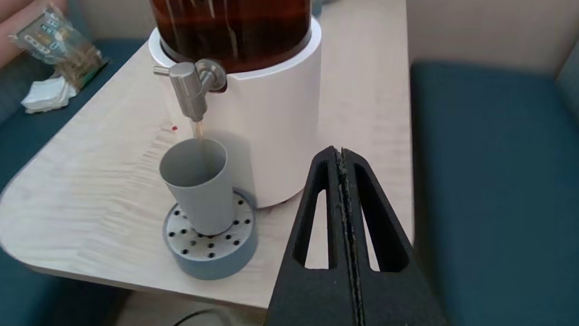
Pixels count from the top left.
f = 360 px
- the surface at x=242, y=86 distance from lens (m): 0.393
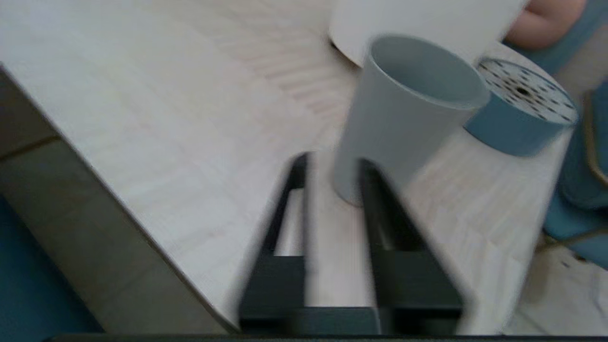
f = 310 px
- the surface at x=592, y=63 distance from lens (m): 1.001
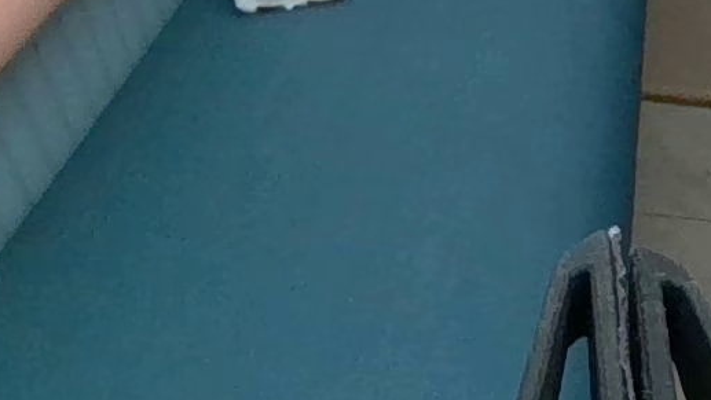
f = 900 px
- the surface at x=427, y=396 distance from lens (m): 0.642
